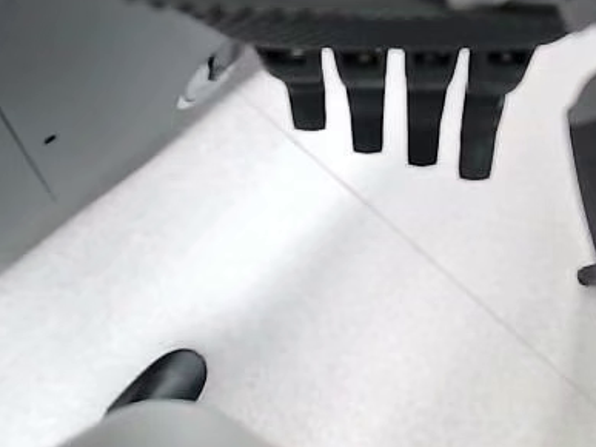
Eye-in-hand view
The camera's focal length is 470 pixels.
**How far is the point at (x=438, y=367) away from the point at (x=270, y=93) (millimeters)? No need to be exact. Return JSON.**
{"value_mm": 448}

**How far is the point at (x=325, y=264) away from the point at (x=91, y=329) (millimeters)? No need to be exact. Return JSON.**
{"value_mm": 264}

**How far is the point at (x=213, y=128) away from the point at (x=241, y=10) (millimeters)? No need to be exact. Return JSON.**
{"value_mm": 596}

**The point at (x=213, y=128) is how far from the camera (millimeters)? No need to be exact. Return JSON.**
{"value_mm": 646}

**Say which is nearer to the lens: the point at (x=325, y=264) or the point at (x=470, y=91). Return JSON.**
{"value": "point at (x=470, y=91)"}

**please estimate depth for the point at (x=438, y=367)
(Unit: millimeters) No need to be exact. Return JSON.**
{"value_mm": 617}

